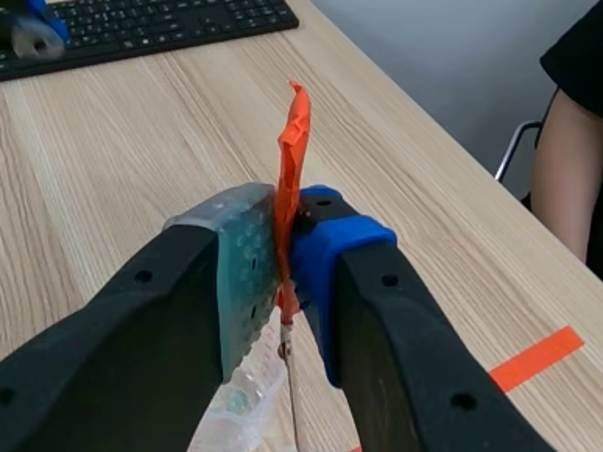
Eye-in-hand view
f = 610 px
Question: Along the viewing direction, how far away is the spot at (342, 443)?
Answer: around 0.428 m

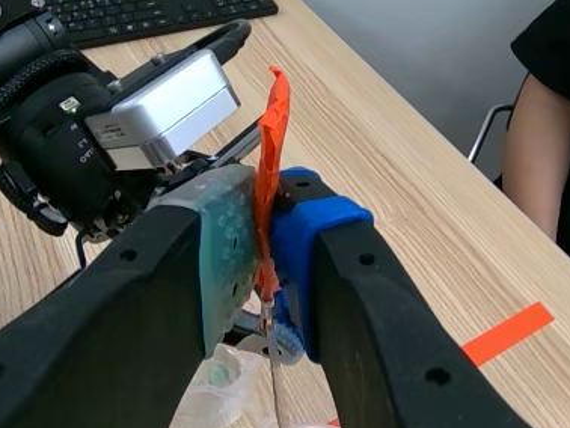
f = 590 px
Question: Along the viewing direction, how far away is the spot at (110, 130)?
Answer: around 0.207 m

